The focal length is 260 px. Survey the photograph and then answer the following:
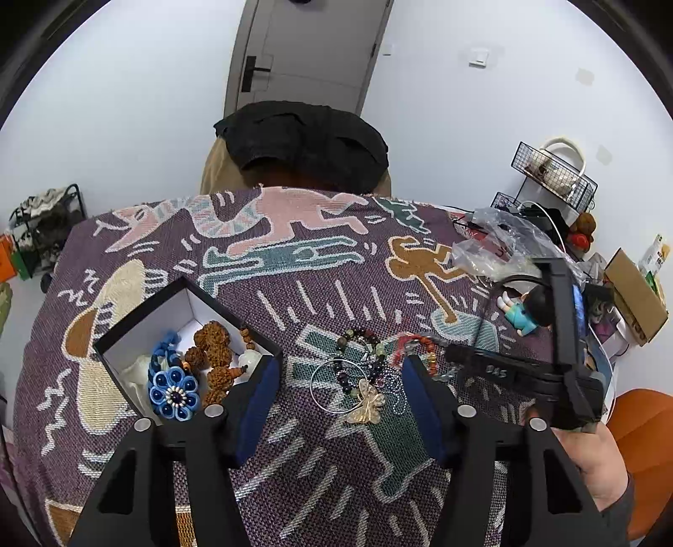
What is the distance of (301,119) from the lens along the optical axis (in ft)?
1.848

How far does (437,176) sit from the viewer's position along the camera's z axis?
1060 millimetres

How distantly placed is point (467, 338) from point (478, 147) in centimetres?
92.4

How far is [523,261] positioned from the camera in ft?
1.165

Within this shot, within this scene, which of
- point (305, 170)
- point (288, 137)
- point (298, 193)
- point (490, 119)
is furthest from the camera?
point (490, 119)

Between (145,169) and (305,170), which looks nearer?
(305,170)

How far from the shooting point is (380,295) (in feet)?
1.066

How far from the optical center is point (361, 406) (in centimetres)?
20.9

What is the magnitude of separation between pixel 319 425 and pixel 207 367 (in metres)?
0.106

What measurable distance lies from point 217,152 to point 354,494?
688 mm

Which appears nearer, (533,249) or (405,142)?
(533,249)

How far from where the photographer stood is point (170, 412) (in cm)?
14.1

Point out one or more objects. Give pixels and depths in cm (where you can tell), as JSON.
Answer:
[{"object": "black box", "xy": [138, 312], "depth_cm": 16.4}, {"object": "black wire shelf rack", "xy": [553, 170]}]

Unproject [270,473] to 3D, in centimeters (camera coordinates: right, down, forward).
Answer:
(-5.1, 13.5, 15.5)

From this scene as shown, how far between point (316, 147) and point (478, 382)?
25.00 inches

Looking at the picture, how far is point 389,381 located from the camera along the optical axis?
0.237 metres

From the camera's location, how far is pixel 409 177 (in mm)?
1231

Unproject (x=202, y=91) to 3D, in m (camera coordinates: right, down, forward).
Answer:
(-0.768, -1.134, 0.980)
